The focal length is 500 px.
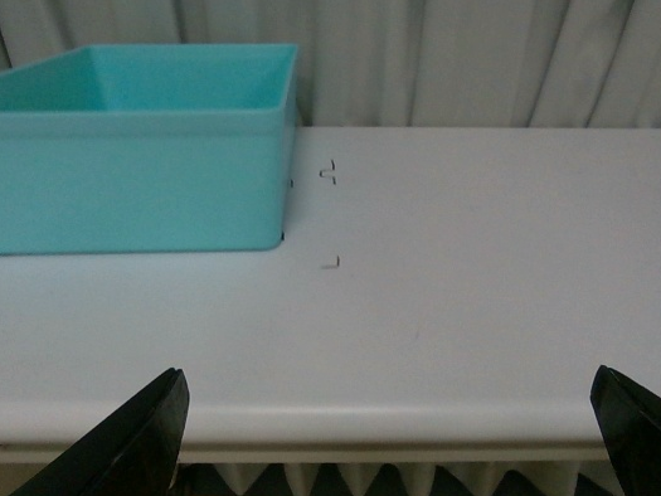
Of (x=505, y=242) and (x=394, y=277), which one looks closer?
(x=394, y=277)

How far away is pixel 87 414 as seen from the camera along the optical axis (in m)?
0.277

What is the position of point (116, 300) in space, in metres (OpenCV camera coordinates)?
(-0.155, 0.038, 0.364)

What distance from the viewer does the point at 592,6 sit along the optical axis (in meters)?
0.551

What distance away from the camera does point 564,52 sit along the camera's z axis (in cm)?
58.1

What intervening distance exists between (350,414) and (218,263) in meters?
0.179

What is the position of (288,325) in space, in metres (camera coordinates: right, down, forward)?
(-0.028, 0.052, 0.338)

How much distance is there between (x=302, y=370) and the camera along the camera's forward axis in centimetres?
30.1

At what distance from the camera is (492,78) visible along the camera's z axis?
0.587 m

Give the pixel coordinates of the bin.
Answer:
[122, 171]

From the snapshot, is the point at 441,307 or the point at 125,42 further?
the point at 125,42

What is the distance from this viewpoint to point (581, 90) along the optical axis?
60.3cm

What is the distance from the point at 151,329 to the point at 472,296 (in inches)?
8.94

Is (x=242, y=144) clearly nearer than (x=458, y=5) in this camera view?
Yes

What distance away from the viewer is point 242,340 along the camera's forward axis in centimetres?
32.5

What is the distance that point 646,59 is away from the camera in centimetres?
58.1

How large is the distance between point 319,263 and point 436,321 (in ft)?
0.355

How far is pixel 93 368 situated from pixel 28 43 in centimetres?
45.1
